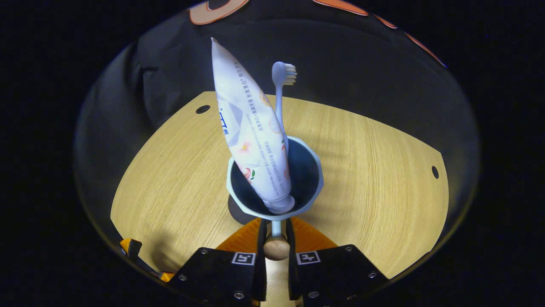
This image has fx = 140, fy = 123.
[request] Give the 3D distance separating the spot at pixel x=292, y=243 and the spot at pixel x=223, y=247. Use inches. Tell me briefly.
[reply] It's about 2.0 in.
[request] Which is further off, the spot at pixel x=387, y=186 or the spot at pixel x=223, y=247? Tell me briefly.
[reply] It's the spot at pixel x=387, y=186.
[request] Find the depth of the spot at pixel x=272, y=133. Use inches. Tell me briefly.
[reply] Looks like 3.5 in.
